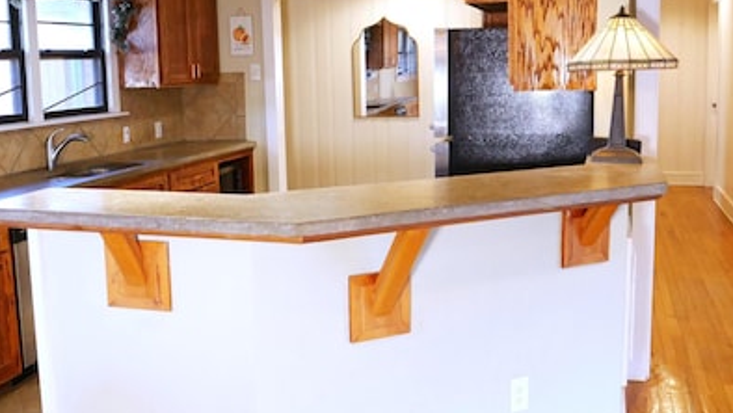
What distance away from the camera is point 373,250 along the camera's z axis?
7.85 feet

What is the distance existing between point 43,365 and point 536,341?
4.90 feet

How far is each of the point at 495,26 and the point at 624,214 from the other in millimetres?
1301

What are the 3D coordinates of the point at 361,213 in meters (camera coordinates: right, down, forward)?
(-0.01, 0.01, 2.02)

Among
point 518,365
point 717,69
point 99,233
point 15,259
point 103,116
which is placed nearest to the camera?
point 99,233

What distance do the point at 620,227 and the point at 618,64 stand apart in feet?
1.80

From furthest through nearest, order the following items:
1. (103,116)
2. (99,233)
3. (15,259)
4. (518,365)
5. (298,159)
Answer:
(298,159)
(103,116)
(15,259)
(518,365)
(99,233)

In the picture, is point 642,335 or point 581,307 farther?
point 642,335

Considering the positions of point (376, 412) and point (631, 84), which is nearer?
point (376, 412)

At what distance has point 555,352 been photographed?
2803 mm

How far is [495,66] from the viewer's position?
360 centimetres

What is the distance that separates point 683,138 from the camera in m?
9.74

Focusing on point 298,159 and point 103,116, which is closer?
point 103,116

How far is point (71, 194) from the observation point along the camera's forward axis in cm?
238

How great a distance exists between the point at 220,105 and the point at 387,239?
12.5ft

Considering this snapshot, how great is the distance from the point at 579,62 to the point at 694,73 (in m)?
7.21

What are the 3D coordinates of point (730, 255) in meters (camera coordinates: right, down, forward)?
(2.56, 0.35, 6.30)

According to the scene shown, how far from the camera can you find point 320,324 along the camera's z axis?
2.35m

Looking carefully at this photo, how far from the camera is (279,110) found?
5.94 metres

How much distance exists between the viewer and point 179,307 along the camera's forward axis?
2.31 metres

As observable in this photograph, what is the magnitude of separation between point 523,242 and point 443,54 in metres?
1.25

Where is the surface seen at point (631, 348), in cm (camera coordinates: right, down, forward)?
(113, 61, 380)

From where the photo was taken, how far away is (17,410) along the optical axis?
352cm
